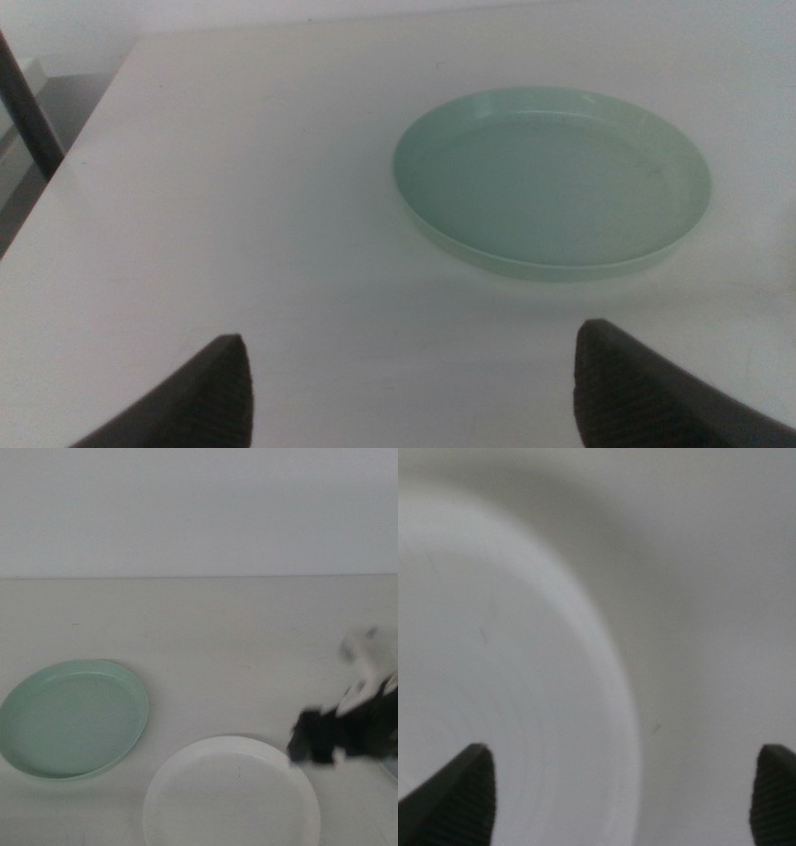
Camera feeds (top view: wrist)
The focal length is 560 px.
- How far across, left or right, is the dark upright bar located at (25, 112) from the jaws (millimetres)?
- left 256 mm
- To aim straight at the dark upright bar located at (25, 112), how far up or down in the gripper's frame should the gripper travel (millimetres)?
- up 6 mm
- How far ahead of the fingertips is the dark upright bar located at (25, 112), measured along the gripper's pointing direction (millimetres)?
- 285 mm
